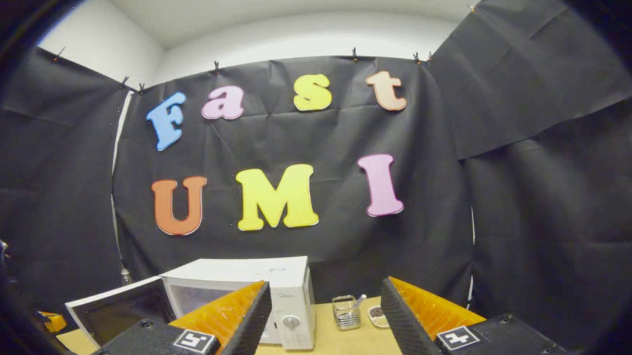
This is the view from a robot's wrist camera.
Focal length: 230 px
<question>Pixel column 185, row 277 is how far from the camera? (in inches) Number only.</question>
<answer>19.6</answer>
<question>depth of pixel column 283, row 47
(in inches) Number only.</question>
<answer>49.8</answer>
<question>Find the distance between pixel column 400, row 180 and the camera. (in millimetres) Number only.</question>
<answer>994</answer>
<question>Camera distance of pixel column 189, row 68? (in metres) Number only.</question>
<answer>1.243</answer>
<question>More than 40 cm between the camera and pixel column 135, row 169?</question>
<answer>yes</answer>
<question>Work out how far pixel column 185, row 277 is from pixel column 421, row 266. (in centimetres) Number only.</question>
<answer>96.5</answer>
